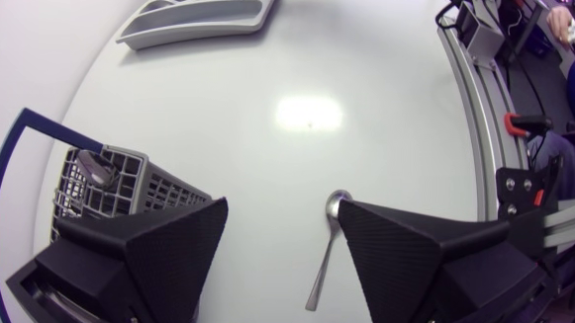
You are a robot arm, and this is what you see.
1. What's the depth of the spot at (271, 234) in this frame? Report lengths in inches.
8.8 inches
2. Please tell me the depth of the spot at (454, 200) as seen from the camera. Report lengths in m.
0.204 metres
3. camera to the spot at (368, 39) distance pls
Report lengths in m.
0.298 metres
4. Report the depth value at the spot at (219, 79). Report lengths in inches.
12.1 inches
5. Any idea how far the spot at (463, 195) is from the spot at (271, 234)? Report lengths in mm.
227 millimetres
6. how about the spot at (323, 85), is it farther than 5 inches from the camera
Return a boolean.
True
